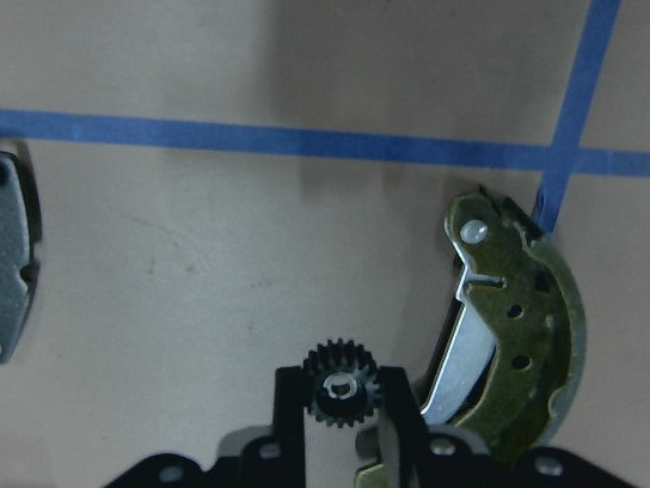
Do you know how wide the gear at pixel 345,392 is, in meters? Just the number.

0.017

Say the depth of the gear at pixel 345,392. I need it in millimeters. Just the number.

148

